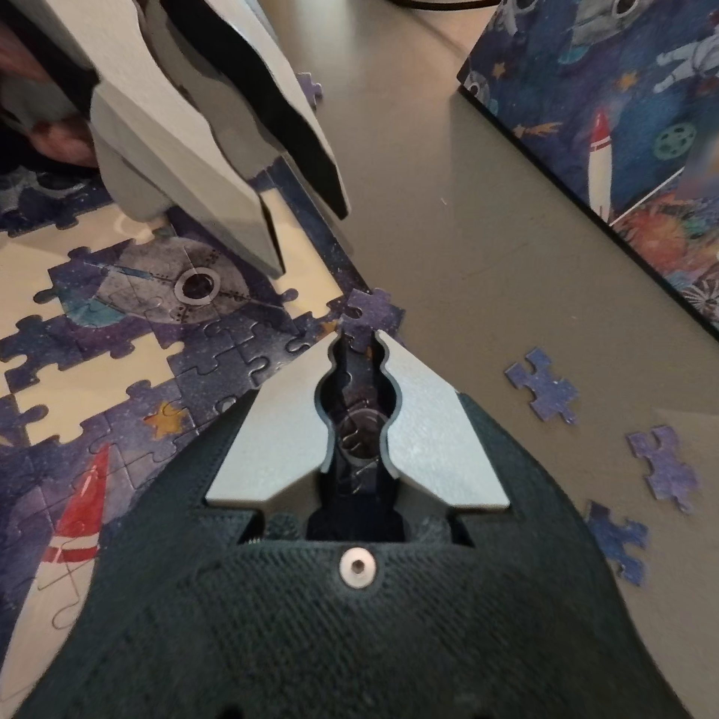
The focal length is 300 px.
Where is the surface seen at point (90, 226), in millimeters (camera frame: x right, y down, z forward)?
(-143, -71, 160)

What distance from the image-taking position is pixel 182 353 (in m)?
0.147

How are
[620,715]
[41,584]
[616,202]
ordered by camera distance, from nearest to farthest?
[620,715], [41,584], [616,202]

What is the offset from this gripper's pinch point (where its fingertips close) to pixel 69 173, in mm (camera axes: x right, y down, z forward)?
(-161, -89, 15)

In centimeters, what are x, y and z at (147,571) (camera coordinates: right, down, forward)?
(-3.7, 3.7, 5.3)

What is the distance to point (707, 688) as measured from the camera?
0.421ft

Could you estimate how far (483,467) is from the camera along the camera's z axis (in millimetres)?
71

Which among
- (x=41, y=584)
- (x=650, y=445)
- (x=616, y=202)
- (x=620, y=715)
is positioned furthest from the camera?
(x=616, y=202)

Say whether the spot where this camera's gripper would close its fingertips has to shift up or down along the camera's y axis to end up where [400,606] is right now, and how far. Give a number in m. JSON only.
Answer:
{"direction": "down", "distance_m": 0.052}

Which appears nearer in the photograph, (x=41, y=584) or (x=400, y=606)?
(x=400, y=606)

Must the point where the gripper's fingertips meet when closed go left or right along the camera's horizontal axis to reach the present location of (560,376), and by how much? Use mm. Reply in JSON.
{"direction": "right", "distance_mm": 109}

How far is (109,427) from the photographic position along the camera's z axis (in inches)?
5.28

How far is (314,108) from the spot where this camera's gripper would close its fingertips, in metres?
0.163

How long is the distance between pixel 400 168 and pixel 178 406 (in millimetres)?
190

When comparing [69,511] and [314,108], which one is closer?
[69,511]

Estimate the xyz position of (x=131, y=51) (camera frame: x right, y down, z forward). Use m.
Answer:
(-0.061, -0.082, 0.080)

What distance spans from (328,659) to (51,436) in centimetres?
15.8

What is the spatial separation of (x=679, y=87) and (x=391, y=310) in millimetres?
188

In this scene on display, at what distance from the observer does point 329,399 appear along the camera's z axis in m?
0.105

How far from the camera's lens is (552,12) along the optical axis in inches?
6.90

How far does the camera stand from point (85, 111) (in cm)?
8.0

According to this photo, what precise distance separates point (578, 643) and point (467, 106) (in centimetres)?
28.6

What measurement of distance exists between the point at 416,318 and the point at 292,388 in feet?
0.305

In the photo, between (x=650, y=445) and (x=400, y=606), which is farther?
(x=650, y=445)

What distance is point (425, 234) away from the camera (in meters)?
0.182

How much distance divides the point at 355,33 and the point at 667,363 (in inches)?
12.20

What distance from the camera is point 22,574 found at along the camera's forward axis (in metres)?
0.116
